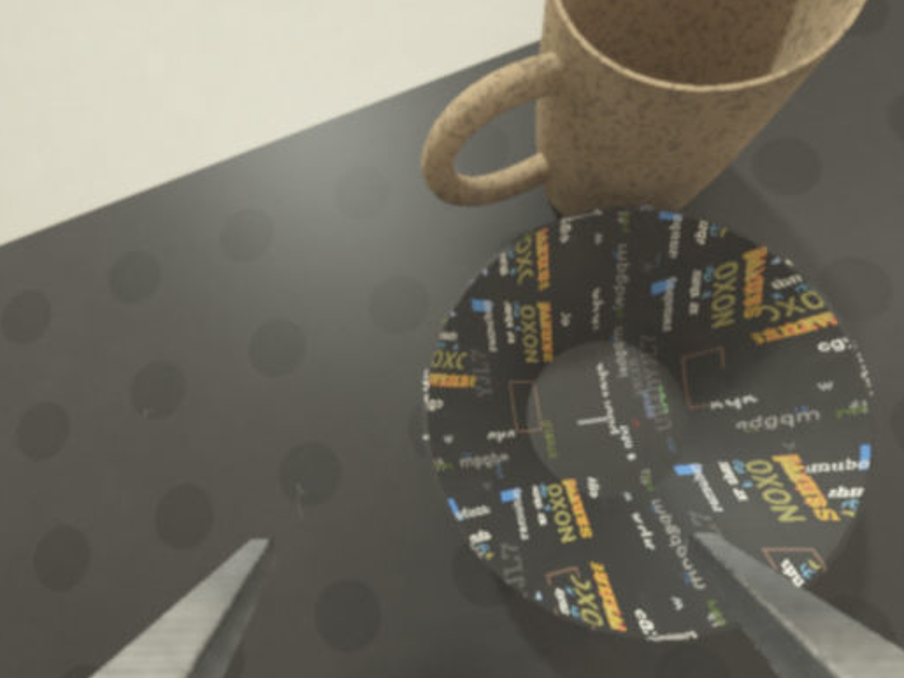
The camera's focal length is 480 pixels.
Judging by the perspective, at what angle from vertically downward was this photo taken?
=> 15°
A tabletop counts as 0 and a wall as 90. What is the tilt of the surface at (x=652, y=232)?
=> 50°
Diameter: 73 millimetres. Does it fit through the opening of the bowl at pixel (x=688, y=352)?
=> yes
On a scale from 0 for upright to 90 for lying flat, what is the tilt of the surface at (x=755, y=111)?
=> 1°
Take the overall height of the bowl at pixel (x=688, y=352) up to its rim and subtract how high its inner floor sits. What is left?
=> 34 millimetres
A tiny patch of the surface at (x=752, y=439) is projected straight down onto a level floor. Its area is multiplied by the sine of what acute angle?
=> 44°
